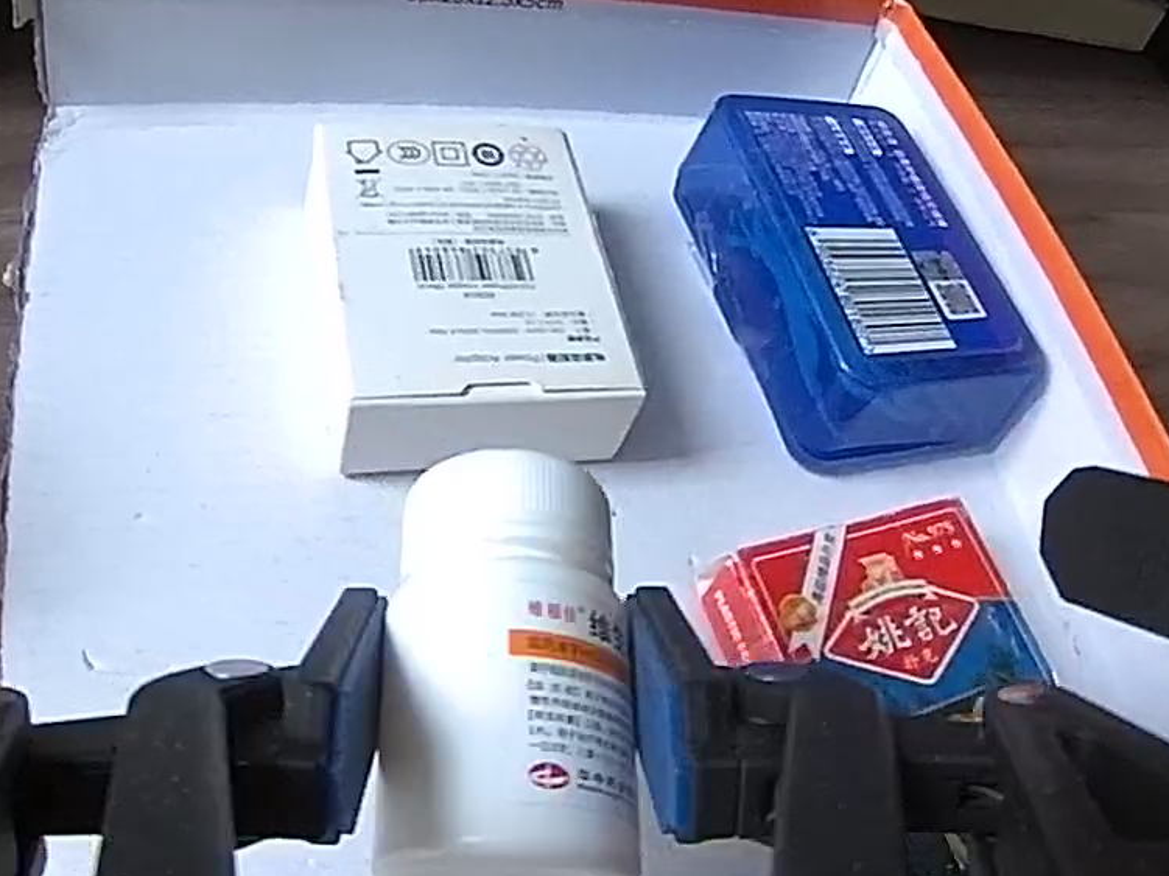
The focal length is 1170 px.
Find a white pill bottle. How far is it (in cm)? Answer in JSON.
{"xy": [508, 669], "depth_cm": 13.0}
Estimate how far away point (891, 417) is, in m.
0.241
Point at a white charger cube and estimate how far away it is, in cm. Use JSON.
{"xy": [481, 325], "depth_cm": 22.6}
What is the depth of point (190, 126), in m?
0.282
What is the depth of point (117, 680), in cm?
19.5
